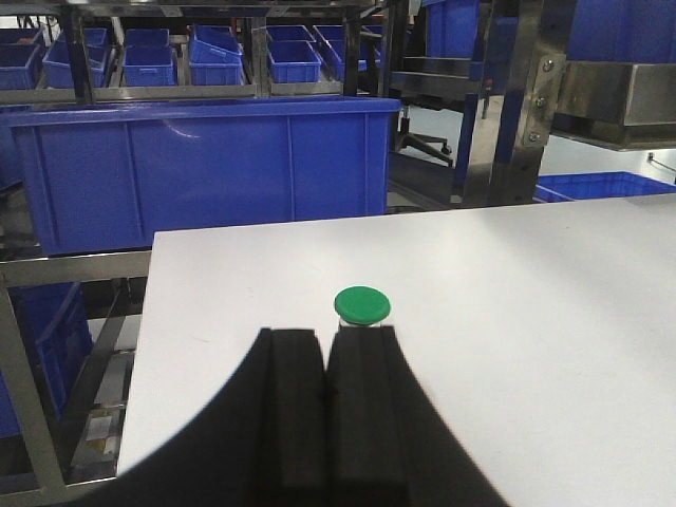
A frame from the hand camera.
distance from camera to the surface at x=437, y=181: 93.2 centimeters.
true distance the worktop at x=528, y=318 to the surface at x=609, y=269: 14.3 centimeters.
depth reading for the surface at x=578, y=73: 68.5 centimeters.
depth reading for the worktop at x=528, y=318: 45.1 centimeters.
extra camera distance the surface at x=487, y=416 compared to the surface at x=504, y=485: 4.7 centimeters.
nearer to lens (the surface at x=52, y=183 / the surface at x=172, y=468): The surface at x=172, y=468.
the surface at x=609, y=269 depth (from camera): 53.1 centimeters.
